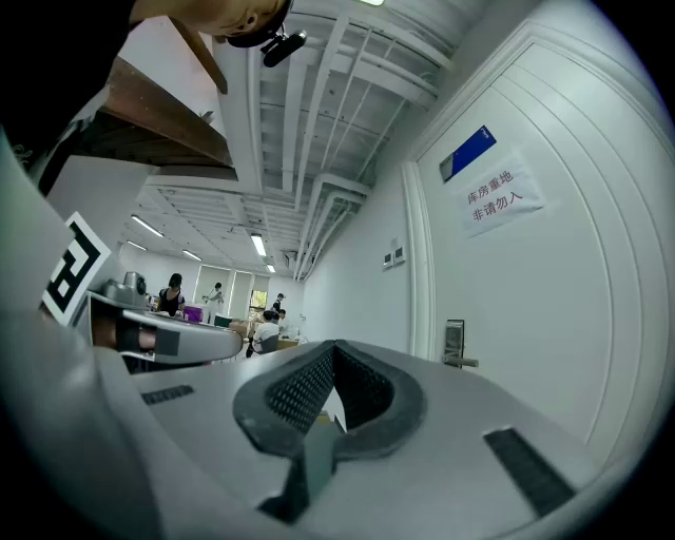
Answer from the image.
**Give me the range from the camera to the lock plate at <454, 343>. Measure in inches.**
~17.5 in

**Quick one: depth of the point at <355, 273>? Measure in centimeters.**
~145.8 cm

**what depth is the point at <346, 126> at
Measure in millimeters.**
~1043 mm

